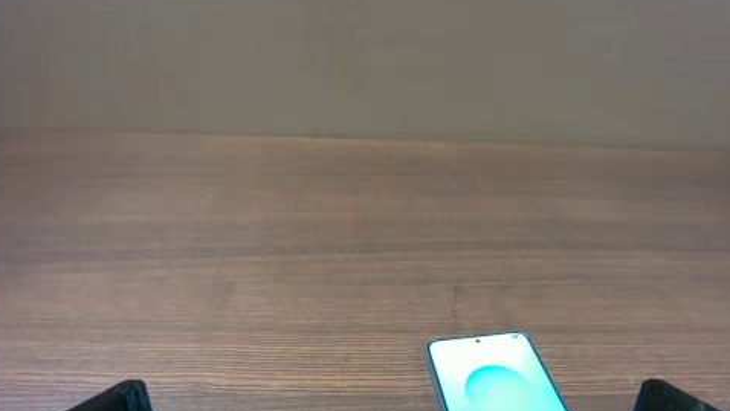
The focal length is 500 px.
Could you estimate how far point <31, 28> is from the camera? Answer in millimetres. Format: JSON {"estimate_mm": 559}
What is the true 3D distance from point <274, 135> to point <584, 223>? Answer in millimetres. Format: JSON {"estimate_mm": 370}
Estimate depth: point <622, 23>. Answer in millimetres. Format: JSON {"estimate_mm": 548}
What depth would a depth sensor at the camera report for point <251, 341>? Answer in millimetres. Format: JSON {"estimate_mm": 324}
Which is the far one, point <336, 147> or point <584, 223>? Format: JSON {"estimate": "point <336, 147>"}
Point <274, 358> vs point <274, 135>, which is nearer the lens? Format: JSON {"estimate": "point <274, 358>"}
